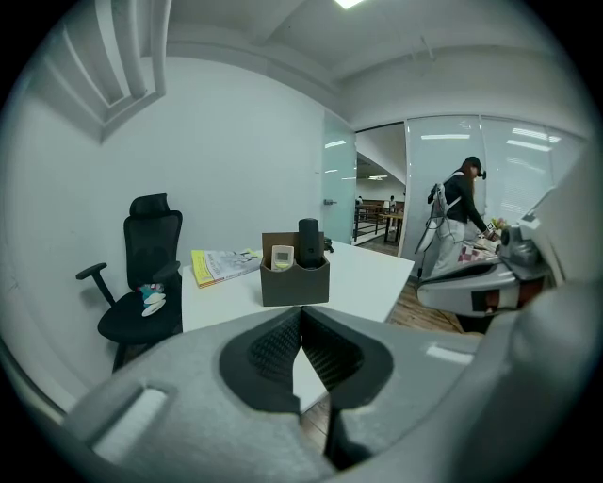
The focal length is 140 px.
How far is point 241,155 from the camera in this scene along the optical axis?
1.15 meters

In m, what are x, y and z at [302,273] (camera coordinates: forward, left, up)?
(0.313, -0.005, -0.078)

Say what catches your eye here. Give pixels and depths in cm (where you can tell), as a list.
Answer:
- container (294, 282): 31.3 cm
- person (461, 204)

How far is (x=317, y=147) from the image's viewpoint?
5.632 feet

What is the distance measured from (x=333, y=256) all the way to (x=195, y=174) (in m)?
1.21

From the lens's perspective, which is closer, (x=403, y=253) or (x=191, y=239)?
(x=191, y=239)

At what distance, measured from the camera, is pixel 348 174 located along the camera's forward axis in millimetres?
2212

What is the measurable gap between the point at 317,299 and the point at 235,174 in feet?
4.17

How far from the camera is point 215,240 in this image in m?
1.14

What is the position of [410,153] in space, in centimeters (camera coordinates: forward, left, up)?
(158.1, -159.8, 124.1)

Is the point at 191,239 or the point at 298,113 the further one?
the point at 298,113

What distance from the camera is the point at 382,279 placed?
42.0 cm

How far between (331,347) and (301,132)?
1986 mm

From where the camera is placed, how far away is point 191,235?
39.78 inches

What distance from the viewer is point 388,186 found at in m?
3.66

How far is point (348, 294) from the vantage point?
1.167 feet

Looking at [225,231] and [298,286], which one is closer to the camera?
[298,286]

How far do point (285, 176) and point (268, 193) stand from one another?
288mm
